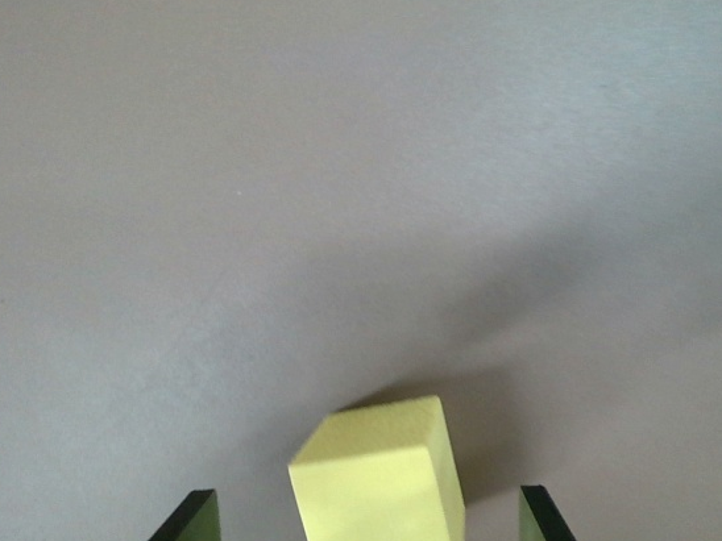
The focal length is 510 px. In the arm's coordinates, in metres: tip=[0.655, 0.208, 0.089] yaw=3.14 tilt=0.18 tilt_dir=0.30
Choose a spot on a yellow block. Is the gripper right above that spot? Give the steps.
Yellow block: pixel (373, 477)
Where the gripper would land: (397, 432)
Offset right in the image ≈ -0.008 m
Offset up in the image ≈ -0.014 m
Image right, in the arm's axes = (cos(yaw), sin(yaw)) = (cos(3.14), sin(3.14)) = (-1.000, 0.002)
Image up, in the arm's axes = (-sin(yaw), cos(yaw)) = (-0.002, -1.000)
Move = offset right × image right + offset up × image up = -0.008 × (-1.000, 0.002) + (-0.014) × (-0.002, -1.000) = (0.008, 0.014) m
Goal = tip + move = (0.655, 0.208) + (0.008, 0.014) = (0.663, 0.222) m
Distance to move = √(0.008² + 0.014²) = 0.016 m
Lined up (within 0.02 m)? 0.016 < 0.02, so yes
